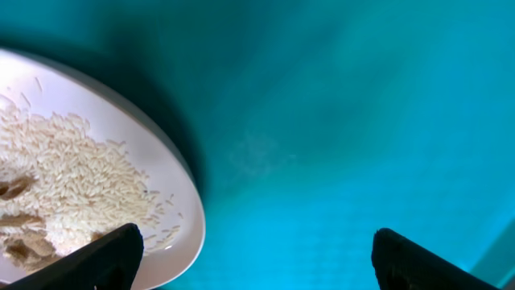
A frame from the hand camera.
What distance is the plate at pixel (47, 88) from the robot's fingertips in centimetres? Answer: 11.4 cm.
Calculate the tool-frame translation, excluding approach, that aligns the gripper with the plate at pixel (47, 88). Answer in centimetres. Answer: Left by 9.5 cm, up by 4.4 cm.
